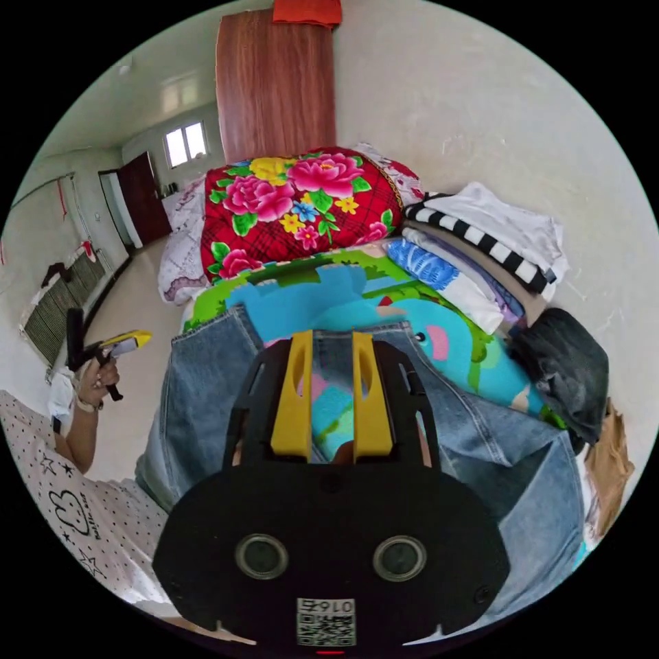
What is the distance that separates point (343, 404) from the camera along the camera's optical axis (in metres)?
0.28

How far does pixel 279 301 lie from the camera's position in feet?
1.40

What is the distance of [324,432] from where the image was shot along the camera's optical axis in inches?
9.88

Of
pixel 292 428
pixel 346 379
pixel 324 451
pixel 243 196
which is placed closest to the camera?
pixel 292 428

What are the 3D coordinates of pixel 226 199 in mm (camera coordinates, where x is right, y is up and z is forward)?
(-330, 417, 462)

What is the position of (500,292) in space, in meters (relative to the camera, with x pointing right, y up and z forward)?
(0.366, 0.091, 0.321)

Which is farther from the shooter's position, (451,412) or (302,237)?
(302,237)

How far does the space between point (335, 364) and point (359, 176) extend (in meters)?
0.64

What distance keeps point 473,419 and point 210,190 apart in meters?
0.92

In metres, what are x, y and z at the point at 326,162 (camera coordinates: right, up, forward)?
(-0.022, 0.631, 0.547)

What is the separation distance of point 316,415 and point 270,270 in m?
0.41

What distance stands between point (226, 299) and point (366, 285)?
1.148 ft

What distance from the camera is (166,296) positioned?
0.43 meters

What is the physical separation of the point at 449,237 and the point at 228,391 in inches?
21.91

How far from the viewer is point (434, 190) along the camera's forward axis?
22.20 inches

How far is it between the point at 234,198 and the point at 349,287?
1.504 feet

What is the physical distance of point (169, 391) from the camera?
0.27 metres

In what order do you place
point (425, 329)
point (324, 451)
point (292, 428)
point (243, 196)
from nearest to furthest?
point (292, 428) < point (324, 451) < point (425, 329) < point (243, 196)

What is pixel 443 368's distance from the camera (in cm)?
31.0

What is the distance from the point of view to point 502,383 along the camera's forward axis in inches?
10.96

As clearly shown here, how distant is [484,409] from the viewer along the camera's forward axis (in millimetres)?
241

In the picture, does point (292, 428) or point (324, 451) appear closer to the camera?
point (292, 428)

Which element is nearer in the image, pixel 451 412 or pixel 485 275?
pixel 451 412
